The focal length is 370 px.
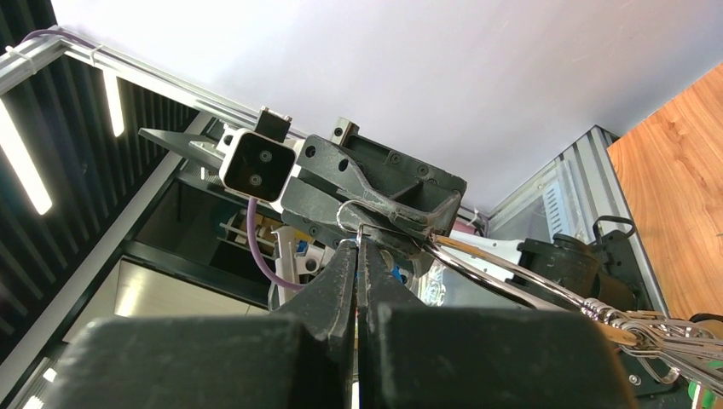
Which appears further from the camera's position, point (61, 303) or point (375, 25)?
point (61, 303)

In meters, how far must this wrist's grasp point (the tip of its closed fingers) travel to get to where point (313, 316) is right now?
0.076

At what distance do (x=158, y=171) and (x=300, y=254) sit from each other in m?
4.051

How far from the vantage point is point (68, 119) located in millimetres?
2631

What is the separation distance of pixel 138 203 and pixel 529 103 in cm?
423.8

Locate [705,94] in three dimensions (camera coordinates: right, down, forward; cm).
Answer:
(43.2, -13.4, 45.0)

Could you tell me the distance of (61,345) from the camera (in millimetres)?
3033

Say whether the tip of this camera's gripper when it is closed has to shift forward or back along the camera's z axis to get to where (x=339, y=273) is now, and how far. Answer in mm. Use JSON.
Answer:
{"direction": "back", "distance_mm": 47}

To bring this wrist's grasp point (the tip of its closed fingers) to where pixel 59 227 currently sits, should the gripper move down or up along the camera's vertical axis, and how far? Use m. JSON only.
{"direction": "down", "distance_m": 0.192}

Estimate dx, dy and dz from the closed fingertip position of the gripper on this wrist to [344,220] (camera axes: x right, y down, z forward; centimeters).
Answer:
(-0.1, -0.9, 3.9)

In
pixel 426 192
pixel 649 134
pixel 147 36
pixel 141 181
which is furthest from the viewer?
pixel 141 181

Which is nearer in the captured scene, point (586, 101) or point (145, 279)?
point (586, 101)

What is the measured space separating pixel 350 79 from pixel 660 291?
20.81 inches

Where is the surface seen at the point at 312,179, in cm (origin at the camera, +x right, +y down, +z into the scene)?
(-2.8, -1.4, 22.9)

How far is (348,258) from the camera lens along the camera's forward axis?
11.6 cm

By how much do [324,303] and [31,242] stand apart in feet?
11.825

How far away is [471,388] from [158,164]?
15.836 ft

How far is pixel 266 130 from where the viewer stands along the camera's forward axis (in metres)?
0.251

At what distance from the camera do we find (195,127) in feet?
13.687

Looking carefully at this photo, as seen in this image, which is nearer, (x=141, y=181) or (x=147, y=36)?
(x=147, y=36)

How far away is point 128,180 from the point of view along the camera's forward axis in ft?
12.316

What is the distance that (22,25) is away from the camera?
2006 millimetres

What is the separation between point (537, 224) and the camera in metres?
0.651

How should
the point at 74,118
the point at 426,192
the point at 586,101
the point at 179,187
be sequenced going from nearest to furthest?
the point at 426,192 → the point at 586,101 → the point at 74,118 → the point at 179,187

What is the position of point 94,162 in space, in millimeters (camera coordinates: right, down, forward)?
(-2238, -340, 3074)

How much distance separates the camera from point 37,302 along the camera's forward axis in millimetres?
3004

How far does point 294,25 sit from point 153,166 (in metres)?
4.235
